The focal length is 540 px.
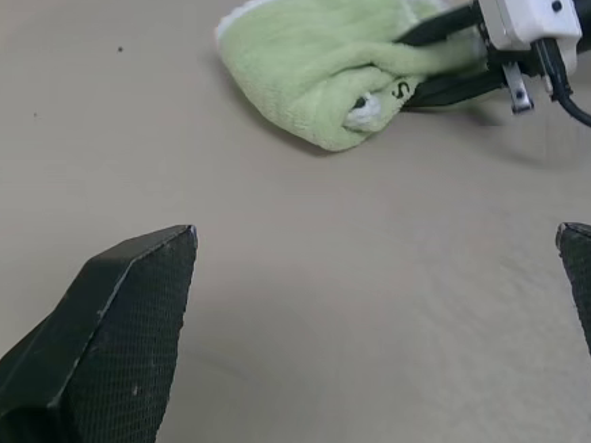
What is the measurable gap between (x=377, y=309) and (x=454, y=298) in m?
0.033

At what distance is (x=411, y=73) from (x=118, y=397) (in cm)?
26.8

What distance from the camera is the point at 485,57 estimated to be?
0.993 ft

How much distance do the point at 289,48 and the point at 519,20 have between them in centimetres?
12.8

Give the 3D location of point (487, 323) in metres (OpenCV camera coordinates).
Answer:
(0.077, 0.041, 0.213)

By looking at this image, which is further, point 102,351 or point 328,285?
point 328,285

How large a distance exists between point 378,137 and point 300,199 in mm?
67

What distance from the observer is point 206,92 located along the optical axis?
0.354 m

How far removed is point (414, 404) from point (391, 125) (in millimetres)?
173

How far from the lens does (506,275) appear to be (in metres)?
0.228

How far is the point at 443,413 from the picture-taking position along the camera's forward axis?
190mm

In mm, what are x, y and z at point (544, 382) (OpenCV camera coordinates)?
(92, 60, 194)

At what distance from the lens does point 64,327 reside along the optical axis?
0.067m

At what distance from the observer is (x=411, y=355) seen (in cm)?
20.7

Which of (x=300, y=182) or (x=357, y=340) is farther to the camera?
(x=300, y=182)

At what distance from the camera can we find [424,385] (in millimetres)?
197

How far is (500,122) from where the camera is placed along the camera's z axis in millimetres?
306

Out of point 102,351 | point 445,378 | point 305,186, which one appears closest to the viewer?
point 102,351

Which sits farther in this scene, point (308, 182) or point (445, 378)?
point (308, 182)

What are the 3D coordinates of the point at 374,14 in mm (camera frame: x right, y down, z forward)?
(50, -132, 330)

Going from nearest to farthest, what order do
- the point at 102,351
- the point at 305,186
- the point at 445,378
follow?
the point at 102,351
the point at 445,378
the point at 305,186

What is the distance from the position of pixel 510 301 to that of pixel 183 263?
0.164m

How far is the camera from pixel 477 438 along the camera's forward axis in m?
0.183
